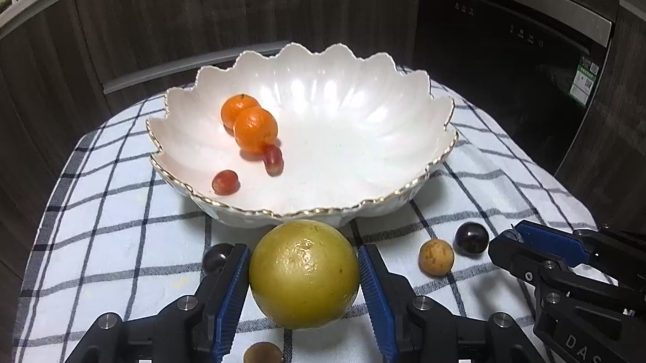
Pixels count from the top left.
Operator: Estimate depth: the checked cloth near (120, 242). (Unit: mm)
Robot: about 208 mm
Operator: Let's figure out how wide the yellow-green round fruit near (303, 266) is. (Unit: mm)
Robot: about 42 mm
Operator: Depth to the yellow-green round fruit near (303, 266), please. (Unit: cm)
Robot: about 9.6 cm
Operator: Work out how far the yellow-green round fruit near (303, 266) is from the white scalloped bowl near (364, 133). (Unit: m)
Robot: about 0.230 m
